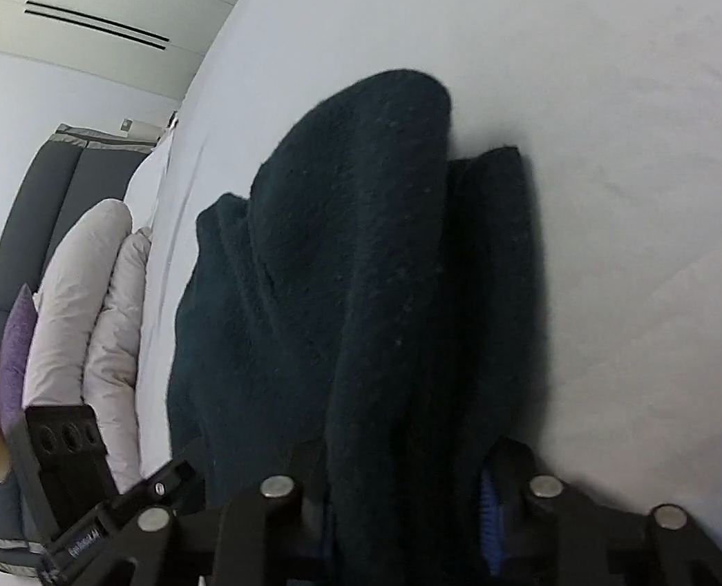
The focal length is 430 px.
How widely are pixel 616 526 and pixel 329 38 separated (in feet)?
1.063

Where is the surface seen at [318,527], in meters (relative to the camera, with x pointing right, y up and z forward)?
(-0.009, -0.046, 0.074)

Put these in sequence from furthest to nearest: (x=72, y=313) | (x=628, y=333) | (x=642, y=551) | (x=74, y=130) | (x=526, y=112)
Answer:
(x=74, y=130) → (x=72, y=313) → (x=526, y=112) → (x=628, y=333) → (x=642, y=551)

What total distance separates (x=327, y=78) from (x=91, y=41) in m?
2.381

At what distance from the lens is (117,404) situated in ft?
2.682

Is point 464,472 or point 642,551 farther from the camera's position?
point 464,472

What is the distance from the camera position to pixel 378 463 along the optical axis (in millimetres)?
86

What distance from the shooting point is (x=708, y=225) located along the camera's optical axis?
67mm

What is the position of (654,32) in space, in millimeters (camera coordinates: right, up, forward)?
(77, 73, 79)

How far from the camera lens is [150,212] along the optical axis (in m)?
1.232

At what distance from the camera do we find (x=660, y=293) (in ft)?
0.245

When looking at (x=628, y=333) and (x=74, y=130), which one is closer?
(x=628, y=333)

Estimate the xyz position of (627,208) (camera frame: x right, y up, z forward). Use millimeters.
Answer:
(62, 20, 84)

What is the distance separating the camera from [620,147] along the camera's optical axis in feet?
0.286

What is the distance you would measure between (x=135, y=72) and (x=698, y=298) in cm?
268.3

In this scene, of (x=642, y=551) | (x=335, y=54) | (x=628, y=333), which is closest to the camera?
(x=642, y=551)

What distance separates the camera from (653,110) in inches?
3.13

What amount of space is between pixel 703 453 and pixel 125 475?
0.951 meters

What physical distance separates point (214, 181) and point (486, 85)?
0.406m

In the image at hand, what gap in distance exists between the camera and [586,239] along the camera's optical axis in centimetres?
9.2

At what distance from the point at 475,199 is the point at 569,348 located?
48mm

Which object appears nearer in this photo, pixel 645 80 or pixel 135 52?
pixel 645 80

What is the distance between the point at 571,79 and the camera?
102 millimetres
